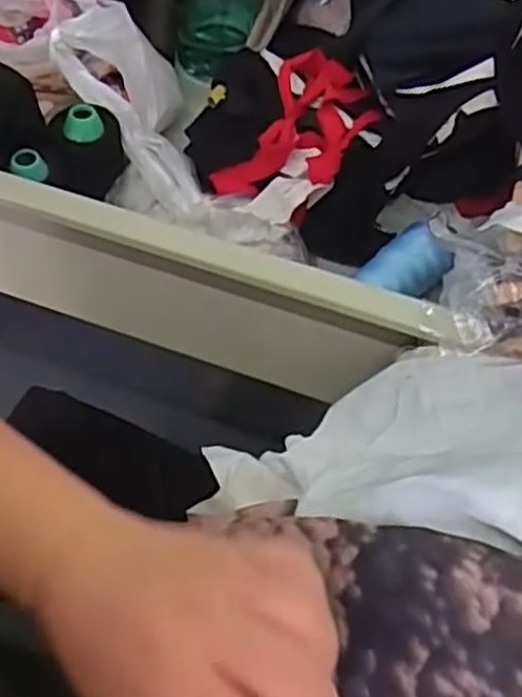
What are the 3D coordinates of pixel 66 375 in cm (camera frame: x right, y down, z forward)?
(-20.3, 2.8, 75.3)

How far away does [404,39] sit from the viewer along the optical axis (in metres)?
0.660

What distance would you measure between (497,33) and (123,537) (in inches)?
20.22

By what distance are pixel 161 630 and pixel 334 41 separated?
57.2 centimetres

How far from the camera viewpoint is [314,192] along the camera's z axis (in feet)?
2.011

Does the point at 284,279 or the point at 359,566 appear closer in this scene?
the point at 359,566

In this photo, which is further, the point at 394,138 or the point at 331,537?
the point at 394,138

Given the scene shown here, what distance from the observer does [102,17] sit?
627 mm

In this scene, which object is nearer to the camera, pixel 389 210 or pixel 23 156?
pixel 23 156

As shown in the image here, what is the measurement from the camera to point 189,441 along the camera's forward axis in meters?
0.779

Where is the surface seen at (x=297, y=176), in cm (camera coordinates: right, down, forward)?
(3.0, -14.6, 62.9)

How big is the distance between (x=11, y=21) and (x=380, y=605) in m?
0.622

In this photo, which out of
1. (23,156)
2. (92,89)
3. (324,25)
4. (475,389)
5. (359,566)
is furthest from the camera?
(324,25)

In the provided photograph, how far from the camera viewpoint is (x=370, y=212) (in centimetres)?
67.7

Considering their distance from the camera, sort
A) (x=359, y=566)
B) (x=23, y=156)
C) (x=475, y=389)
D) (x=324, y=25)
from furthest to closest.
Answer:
1. (x=324, y=25)
2. (x=23, y=156)
3. (x=475, y=389)
4. (x=359, y=566)

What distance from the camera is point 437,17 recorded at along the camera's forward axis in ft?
2.137

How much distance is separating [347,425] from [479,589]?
0.613 feet

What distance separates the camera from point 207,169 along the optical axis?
65.0cm

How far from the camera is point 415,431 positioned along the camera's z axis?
453 millimetres

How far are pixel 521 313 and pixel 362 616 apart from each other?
0.778ft

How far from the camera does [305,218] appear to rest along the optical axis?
0.638 m

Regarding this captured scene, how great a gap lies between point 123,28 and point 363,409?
1.319ft

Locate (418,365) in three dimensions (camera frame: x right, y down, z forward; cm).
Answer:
(10.0, 1.1, 48.7)
